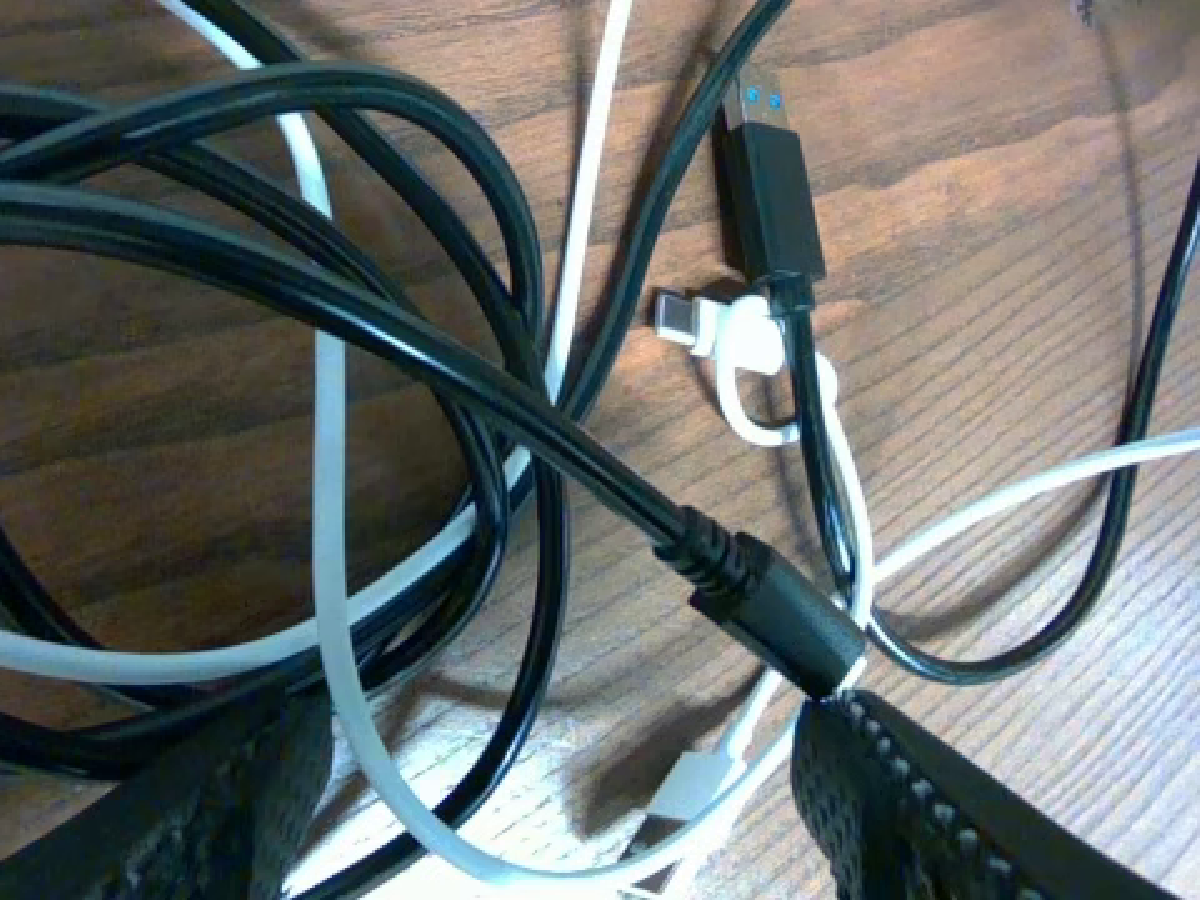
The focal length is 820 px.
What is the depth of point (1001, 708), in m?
0.176
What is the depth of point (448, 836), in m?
0.097
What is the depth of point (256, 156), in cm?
11.0
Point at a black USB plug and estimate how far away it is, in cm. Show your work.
Pixel: (763, 151)
Opposite edges: (725, 186), (806, 168)
Apparent size = sqrt((806 - 725)^2 + (186 - 168)^2) = 83 px
Actual size ≈ 1.5 cm
Distance = focal length * actual size / apparent size = 820 * 1.5 / 83 = 14.8 cm
